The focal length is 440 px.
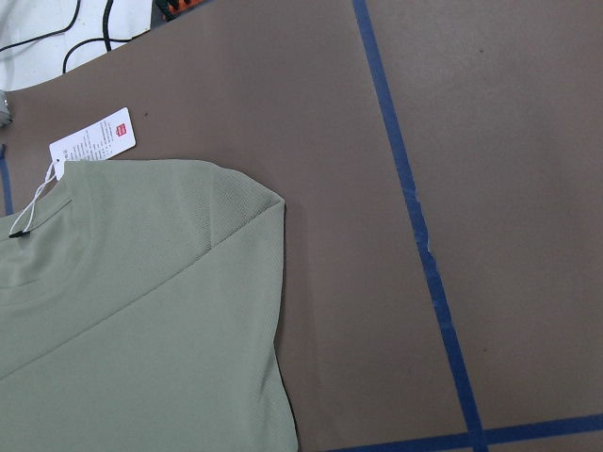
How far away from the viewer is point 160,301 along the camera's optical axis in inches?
15.20

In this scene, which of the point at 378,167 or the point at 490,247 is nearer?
the point at 490,247

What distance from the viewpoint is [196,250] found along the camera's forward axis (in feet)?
1.246

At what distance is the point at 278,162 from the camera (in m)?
0.365

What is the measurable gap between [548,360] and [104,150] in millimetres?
416

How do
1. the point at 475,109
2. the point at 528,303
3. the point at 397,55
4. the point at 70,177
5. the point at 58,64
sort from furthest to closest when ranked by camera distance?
the point at 58,64, the point at 70,177, the point at 397,55, the point at 475,109, the point at 528,303

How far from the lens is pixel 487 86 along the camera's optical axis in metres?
0.318

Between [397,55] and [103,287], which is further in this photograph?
[103,287]

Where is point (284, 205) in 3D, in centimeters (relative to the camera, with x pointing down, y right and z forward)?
(-1.5, -1.5, 35.3)

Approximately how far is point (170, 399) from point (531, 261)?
308 millimetres

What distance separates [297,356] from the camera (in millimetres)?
344

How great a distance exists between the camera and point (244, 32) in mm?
386

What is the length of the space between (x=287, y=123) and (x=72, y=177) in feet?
0.727

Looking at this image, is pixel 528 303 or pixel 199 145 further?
pixel 199 145

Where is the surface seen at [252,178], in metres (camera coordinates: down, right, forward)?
(-0.039, -0.042, 0.371)

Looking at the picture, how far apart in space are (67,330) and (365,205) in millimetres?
310

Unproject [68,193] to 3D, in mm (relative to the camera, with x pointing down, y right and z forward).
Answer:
(-31, -231, 430)

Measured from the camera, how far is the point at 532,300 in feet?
0.972

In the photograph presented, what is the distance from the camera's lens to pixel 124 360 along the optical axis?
393 millimetres

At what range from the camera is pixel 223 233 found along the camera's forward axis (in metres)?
0.365

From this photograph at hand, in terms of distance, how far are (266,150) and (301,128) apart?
0.117 ft

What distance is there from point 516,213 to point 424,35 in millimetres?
152

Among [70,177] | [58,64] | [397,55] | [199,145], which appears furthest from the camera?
[58,64]
